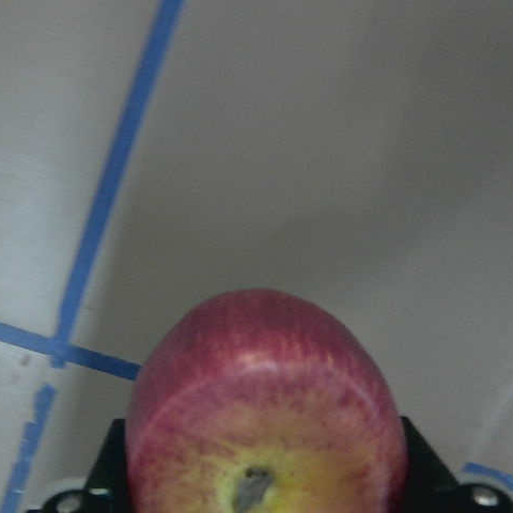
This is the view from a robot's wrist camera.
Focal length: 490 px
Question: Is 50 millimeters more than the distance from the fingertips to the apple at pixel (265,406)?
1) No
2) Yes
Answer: 2

